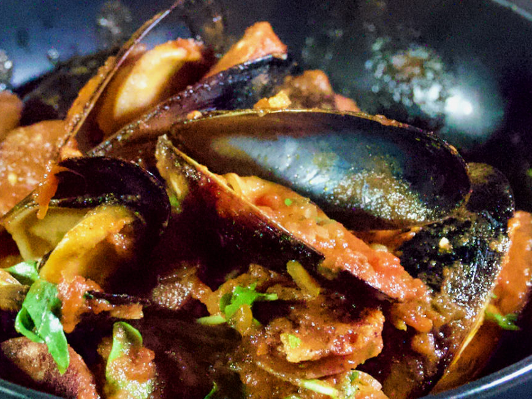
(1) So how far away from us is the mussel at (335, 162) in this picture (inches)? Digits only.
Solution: 5.6
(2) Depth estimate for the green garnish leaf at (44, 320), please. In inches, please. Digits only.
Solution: 4.8
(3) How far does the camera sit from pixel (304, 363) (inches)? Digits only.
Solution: 4.9
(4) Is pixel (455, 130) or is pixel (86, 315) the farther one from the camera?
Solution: pixel (455, 130)
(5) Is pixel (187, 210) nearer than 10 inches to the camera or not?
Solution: yep
